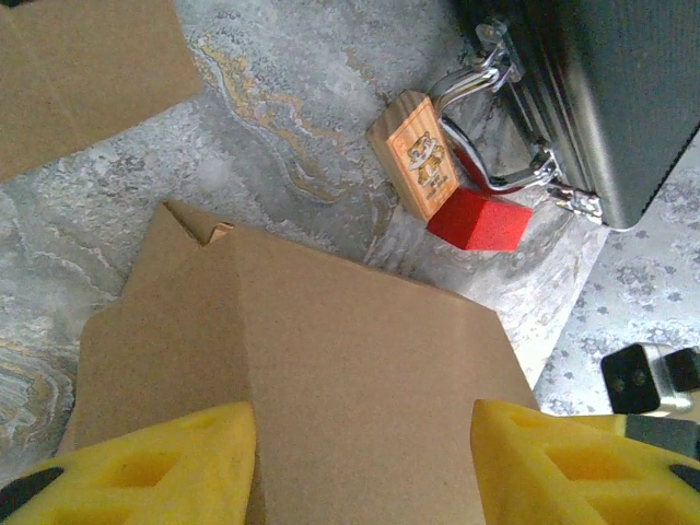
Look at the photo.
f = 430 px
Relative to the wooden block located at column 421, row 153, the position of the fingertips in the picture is lower.
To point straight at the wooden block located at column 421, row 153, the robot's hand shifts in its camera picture up.
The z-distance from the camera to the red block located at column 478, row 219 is 0.228 meters.
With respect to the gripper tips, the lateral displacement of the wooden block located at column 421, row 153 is 0.028 meters to the right.
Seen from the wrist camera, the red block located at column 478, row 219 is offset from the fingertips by 0.062 meters to the right.
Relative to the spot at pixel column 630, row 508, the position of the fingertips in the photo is higher.
